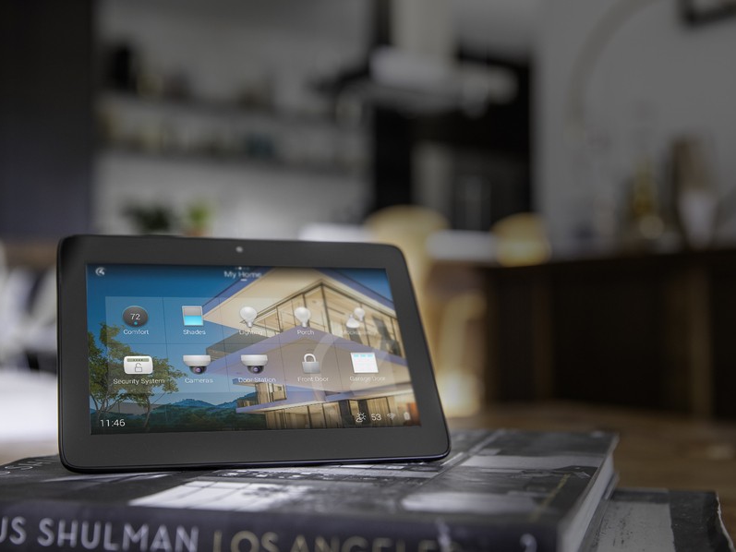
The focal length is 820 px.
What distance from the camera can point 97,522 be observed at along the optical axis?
0.34m

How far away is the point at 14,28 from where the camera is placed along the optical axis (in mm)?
5073

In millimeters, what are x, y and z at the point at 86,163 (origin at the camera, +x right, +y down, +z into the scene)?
(-1821, -726, 5305)

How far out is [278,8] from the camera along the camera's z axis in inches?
247

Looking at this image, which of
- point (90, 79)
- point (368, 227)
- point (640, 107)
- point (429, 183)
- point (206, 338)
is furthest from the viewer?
point (429, 183)

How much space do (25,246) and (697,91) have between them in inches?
123

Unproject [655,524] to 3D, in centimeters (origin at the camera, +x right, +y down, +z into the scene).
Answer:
(14, 13, 41)

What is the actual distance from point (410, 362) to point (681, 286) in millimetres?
1420

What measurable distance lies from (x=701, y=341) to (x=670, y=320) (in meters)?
0.08

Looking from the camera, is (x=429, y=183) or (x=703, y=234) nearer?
(x=703, y=234)

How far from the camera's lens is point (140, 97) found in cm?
583

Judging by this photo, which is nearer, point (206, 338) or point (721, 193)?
point (206, 338)

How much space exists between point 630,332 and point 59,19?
178 inches

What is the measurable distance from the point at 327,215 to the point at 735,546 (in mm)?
6490

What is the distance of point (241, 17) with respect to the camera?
6353mm

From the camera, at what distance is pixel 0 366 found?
362 cm

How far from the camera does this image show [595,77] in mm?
2646

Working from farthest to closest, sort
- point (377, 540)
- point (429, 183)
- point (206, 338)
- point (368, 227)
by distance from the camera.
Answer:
point (429, 183) → point (368, 227) → point (206, 338) → point (377, 540)

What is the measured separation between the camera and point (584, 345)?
206cm

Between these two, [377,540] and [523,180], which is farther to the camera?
[523,180]

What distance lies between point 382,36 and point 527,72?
114 inches

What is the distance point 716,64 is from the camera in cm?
232

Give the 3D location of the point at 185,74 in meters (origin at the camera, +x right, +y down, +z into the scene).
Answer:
(-1.37, -1.51, 6.15)
